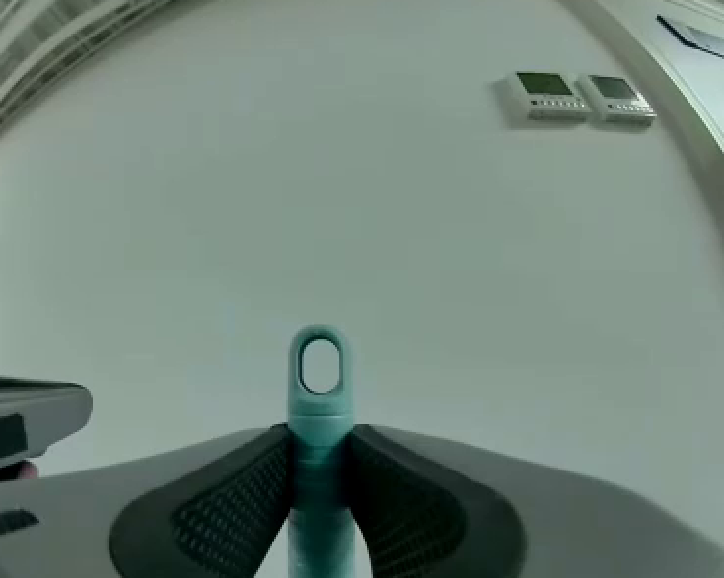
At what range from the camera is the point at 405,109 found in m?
0.33

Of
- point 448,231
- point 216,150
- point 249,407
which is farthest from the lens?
point 216,150

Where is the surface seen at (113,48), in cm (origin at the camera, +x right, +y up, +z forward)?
(-88.7, 89.2, 66.4)

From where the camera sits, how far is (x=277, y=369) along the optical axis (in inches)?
9.53

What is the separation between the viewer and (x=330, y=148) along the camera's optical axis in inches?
12.54

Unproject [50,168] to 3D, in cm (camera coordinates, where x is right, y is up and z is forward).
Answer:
(-71.9, 27.8, 43.7)

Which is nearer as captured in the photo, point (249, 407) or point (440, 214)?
point (249, 407)

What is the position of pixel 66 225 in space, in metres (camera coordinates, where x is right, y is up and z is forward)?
(-0.503, 0.104, 0.355)

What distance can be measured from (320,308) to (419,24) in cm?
50.1

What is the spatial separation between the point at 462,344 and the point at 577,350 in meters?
0.10

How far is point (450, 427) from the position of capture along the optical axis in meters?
0.22

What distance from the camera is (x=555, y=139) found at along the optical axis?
29.3 cm

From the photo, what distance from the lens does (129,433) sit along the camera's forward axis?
0.23 meters

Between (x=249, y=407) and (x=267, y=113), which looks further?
(x=267, y=113)

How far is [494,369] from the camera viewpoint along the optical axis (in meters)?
0.23

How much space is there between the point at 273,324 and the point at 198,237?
143mm

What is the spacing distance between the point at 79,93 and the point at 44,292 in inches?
29.92

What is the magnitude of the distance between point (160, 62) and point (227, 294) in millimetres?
691

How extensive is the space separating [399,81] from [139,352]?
1.505ft

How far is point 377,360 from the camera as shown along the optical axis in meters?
0.24

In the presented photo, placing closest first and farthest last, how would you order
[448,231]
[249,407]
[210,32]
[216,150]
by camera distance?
[249,407] → [448,231] → [216,150] → [210,32]

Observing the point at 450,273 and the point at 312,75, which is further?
the point at 312,75

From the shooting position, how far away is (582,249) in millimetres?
250
